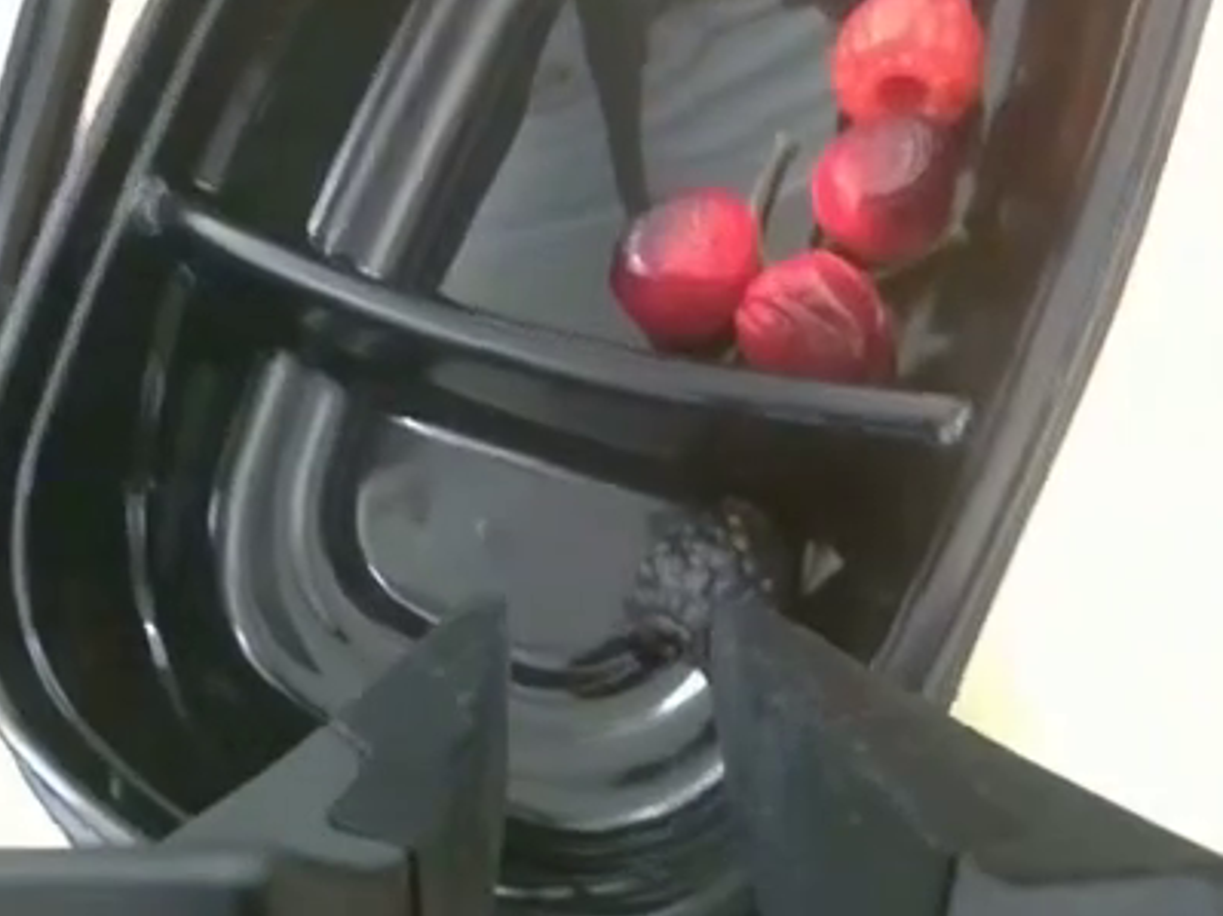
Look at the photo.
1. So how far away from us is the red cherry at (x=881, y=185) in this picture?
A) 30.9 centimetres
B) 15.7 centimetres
B
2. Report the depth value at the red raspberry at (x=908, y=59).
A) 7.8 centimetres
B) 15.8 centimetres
B
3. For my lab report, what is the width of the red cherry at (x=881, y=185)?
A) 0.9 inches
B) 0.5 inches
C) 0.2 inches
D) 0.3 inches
A
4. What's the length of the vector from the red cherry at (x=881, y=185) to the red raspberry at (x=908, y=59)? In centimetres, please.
2.1 centimetres
